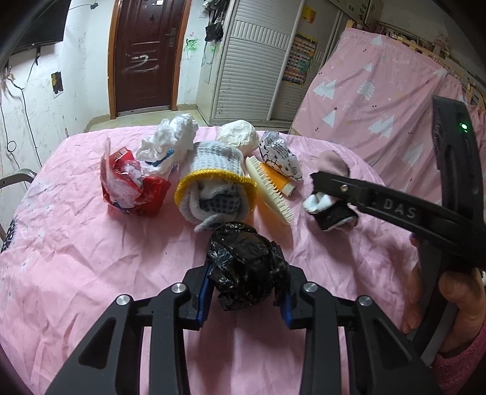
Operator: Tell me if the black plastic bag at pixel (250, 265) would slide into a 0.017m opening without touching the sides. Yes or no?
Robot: no
